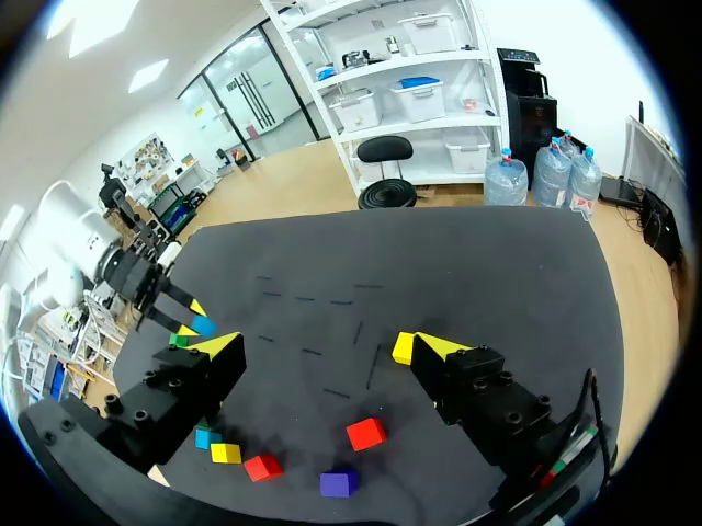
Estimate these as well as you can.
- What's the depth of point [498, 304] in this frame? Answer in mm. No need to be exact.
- 236 mm
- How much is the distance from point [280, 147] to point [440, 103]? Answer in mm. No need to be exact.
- 3528 mm
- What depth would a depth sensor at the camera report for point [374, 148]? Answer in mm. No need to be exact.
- 1124 mm
